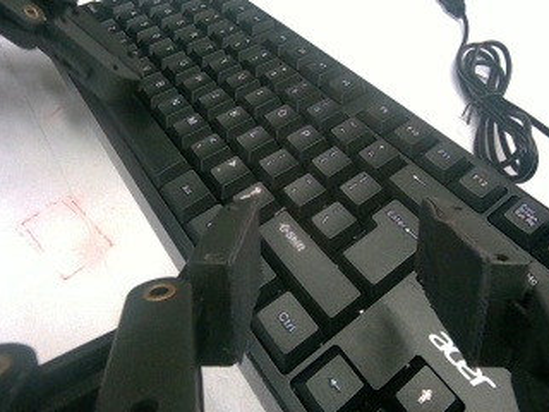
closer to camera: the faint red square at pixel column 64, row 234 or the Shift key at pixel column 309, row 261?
The Shift key
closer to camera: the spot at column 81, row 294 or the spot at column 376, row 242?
The spot at column 376, row 242
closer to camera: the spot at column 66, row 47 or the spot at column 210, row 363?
The spot at column 210, row 363
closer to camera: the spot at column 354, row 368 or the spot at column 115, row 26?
The spot at column 354, row 368
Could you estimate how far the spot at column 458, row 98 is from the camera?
~22 cm
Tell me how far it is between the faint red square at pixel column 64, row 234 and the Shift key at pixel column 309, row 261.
~12 cm
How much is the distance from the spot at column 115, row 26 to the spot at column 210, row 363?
~25 cm
